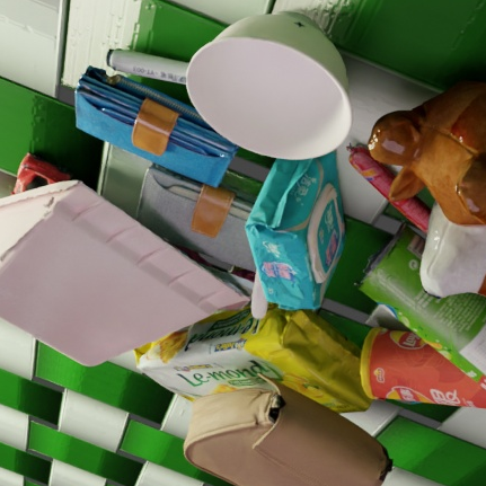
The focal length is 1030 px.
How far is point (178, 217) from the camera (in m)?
0.915
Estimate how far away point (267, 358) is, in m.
1.067
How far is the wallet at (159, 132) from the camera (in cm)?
83.2
